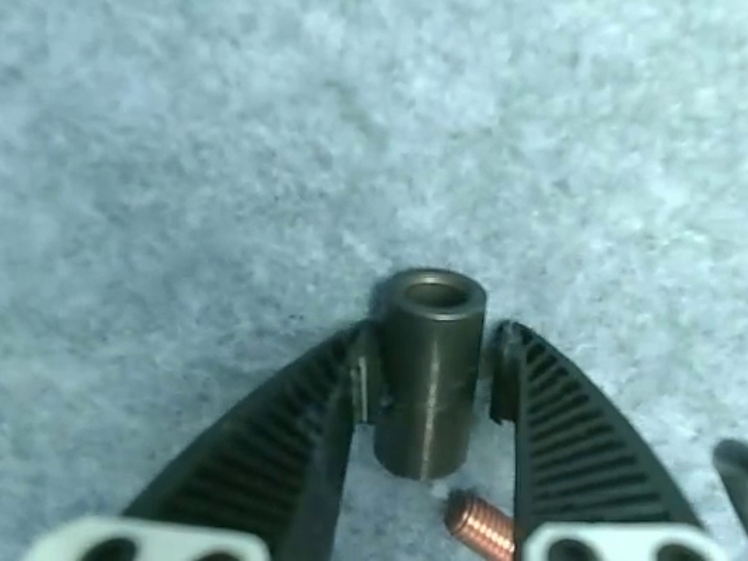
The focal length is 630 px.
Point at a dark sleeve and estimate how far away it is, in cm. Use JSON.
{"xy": [424, 413], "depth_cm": 10.9}
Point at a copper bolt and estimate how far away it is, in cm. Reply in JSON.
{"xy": [478, 526], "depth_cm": 12.9}
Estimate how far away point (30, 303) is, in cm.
11.8
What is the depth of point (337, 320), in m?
0.12
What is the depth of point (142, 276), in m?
0.12
